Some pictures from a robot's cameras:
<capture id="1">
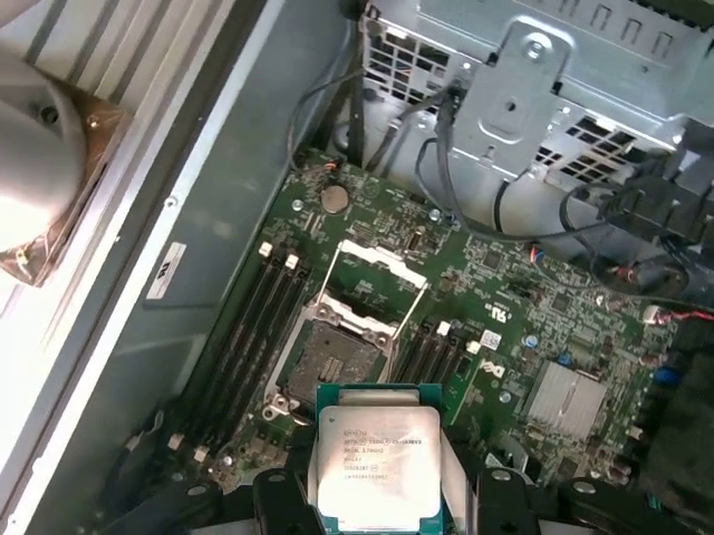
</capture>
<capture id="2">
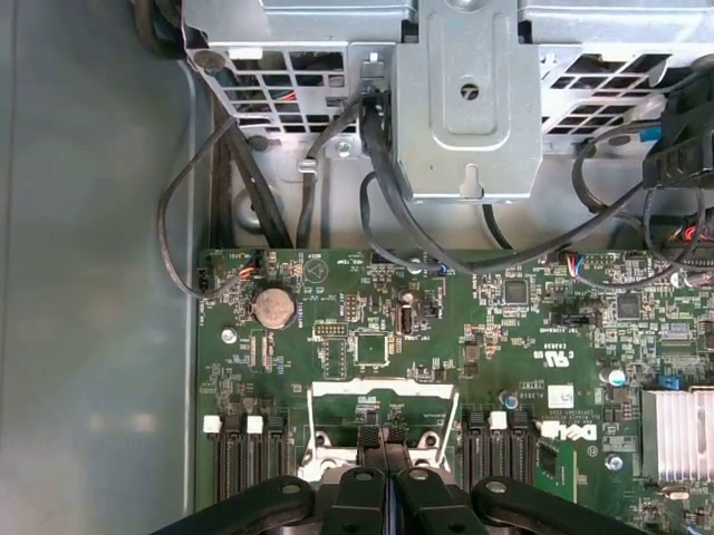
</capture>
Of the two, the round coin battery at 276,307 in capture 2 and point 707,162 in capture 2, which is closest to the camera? It looks like point 707,162 in capture 2 is nearer.
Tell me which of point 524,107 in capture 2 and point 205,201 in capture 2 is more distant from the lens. point 205,201 in capture 2
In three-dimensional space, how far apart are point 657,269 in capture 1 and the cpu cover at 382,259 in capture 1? Approximately 19.2 cm.
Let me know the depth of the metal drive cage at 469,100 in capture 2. Around 14.7 cm.
